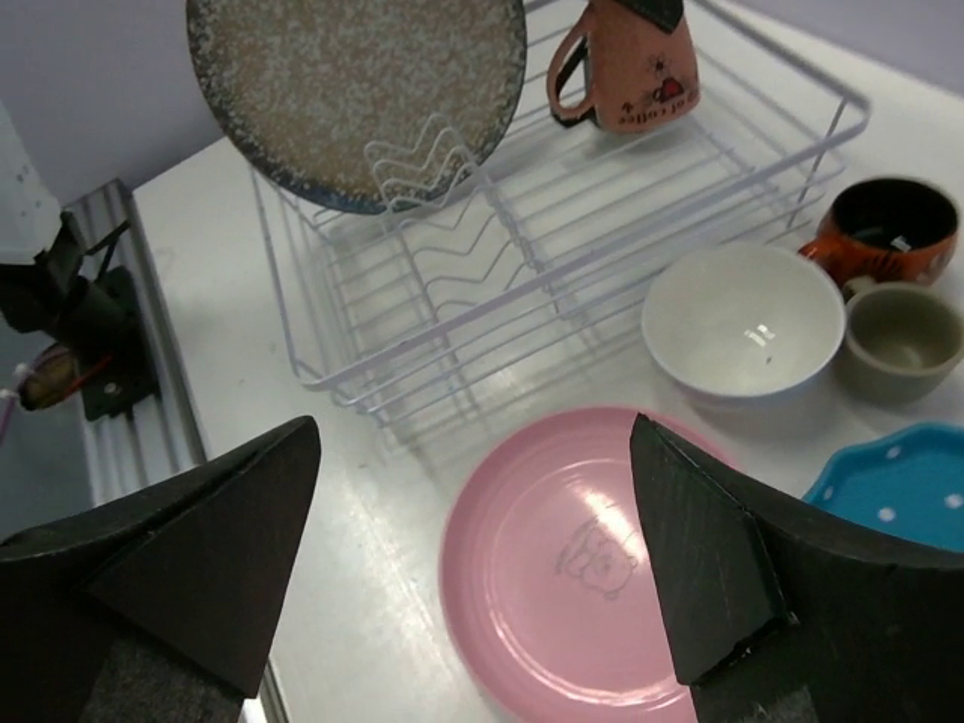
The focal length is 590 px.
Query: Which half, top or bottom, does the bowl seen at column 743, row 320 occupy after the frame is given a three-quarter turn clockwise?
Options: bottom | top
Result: top
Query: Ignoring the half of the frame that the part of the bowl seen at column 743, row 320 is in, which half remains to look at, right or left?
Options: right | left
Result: left
